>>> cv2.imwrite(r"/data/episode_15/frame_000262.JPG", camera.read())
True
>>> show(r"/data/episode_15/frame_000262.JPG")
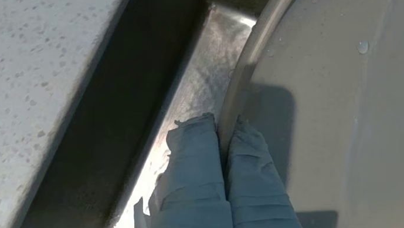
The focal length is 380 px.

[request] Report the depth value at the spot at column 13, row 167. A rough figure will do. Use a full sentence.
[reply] The camera sees the spot at column 13, row 167 at a depth of 0.21 meters.
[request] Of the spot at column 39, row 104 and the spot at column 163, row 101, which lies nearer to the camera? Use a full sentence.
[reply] Checking the spot at column 39, row 104 against the spot at column 163, row 101, the one with less depth is the spot at column 39, row 104.
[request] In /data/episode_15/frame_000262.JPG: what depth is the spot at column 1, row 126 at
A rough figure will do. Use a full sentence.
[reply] Looking through the camera, the spot at column 1, row 126 is about 0.21 meters away.
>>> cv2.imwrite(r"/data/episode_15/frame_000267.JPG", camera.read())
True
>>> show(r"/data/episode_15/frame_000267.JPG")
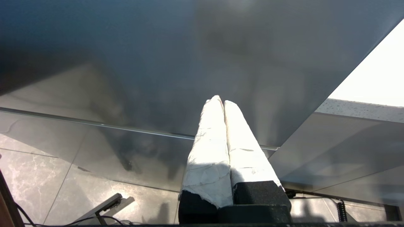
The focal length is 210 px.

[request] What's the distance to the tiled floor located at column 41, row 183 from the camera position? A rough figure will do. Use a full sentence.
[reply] In this image, the depth of the tiled floor located at column 41, row 183 is roughly 0.99 meters.
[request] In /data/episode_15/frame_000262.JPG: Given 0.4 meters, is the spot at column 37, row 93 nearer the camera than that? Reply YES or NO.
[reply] YES.
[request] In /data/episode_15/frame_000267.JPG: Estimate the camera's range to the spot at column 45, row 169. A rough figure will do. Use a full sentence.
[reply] From the lens, the spot at column 45, row 169 is about 1.02 meters away.
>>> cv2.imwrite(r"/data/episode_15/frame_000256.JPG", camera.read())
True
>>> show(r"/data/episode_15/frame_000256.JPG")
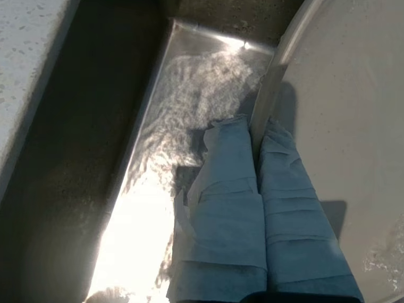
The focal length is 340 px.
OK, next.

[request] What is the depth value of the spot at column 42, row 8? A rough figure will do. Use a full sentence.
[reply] The distance from the camera to the spot at column 42, row 8 comes out to 0.22 meters.
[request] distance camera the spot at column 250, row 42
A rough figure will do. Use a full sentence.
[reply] Relative to the camera, the spot at column 250, row 42 sits at a depth of 0.46 meters.
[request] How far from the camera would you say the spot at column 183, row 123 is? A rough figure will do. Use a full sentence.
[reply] The spot at column 183, row 123 appears at a camera distance of 0.45 meters.
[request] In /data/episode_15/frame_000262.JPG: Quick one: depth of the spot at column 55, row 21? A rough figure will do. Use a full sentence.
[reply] Relative to the camera, the spot at column 55, row 21 sits at a depth of 0.23 meters.
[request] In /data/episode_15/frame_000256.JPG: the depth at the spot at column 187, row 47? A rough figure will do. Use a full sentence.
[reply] Looking through the camera, the spot at column 187, row 47 is about 0.46 meters away.
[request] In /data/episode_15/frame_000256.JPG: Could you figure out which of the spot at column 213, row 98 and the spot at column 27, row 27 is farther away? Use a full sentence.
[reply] Between the spot at column 213, row 98 and the spot at column 27, row 27, the one lying at greater depth is the spot at column 213, row 98.
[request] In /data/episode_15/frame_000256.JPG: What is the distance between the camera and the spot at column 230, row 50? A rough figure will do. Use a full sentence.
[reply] From where the picture was taken, the spot at column 230, row 50 is about 0.46 meters away.
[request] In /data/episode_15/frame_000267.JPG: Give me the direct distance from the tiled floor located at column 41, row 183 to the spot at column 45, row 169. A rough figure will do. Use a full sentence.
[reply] A string stretched from the tiled floor located at column 41, row 183 to the spot at column 45, row 169 would measure 0.06 meters.
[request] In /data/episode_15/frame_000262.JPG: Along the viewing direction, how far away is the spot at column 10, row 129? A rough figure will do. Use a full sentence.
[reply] The spot at column 10, row 129 sits 0.21 meters from the camera.
